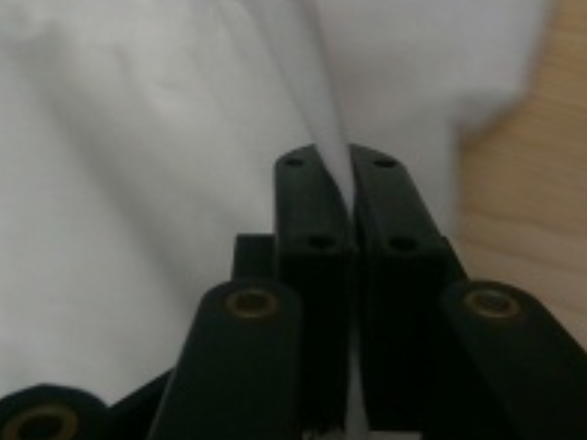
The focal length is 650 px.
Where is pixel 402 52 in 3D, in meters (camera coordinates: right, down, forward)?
(0.023, -0.036, 0.138)

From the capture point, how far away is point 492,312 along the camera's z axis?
2.86 inches

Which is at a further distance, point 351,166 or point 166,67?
point 166,67

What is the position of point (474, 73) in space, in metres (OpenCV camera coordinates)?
(0.039, -0.032, 0.139)

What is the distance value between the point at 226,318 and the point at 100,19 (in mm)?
111

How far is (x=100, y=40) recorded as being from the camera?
5.97 inches

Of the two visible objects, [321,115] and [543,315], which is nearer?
[543,315]

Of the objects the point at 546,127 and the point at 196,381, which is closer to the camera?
the point at 196,381

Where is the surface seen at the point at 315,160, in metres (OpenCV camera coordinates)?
(0.004, -0.010, 0.106)

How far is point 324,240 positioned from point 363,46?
74mm

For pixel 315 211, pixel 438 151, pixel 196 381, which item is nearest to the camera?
pixel 196 381

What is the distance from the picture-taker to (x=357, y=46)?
0.143 m

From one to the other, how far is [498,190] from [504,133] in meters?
0.013

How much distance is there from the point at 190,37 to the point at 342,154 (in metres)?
0.060

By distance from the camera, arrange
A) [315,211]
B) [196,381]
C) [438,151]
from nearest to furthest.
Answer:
[196,381], [315,211], [438,151]

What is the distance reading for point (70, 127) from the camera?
13.7 cm

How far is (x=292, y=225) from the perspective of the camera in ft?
0.277

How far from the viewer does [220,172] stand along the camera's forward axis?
0.124 meters

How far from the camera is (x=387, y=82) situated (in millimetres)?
134

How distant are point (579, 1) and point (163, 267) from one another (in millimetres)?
109

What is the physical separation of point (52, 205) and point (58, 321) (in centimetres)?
2.6

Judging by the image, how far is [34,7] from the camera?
0.520ft

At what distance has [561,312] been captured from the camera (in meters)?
0.121
